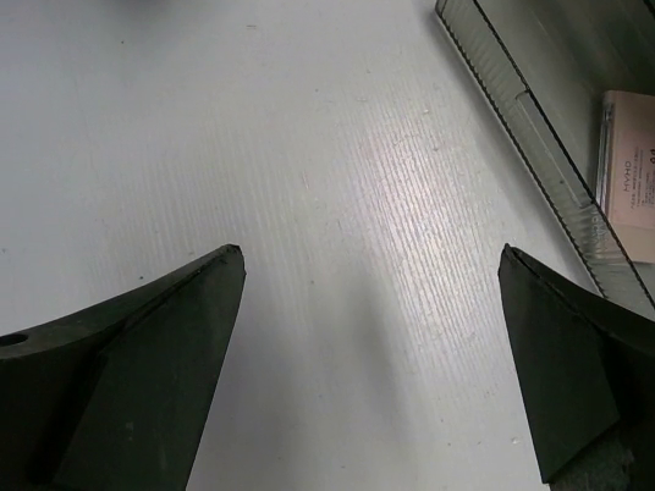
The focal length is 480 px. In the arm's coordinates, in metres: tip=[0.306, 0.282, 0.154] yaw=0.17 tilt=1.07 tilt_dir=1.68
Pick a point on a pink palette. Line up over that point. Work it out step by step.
Pink palette: at (643, 174)
Where the gripper would land: (353, 273)
Gap right in the image ≈ 0.176 m
Gap up in the image ≈ 0.062 m
Image right, in the arm's axes = (cos(yaw), sin(yaw)) = (cos(0.17), sin(0.17)) = (0.986, 0.169)
Image up, in the arm's axes = (-sin(yaw), cos(yaw)) = (-0.169, 0.986)
Move = gap right * image right + gap up * image up = 0.176 * (0.986, 0.169) + 0.062 * (-0.169, 0.986) = (0.163, 0.091) m
New position = tip + move = (0.306, 0.282) + (0.163, 0.091) = (0.469, 0.373) m
Length of the move = sqrt(0.163^2 + 0.091^2) = 0.187 m
Lined up already (within 0.02 m)? 0.187 >= 0.02, so no
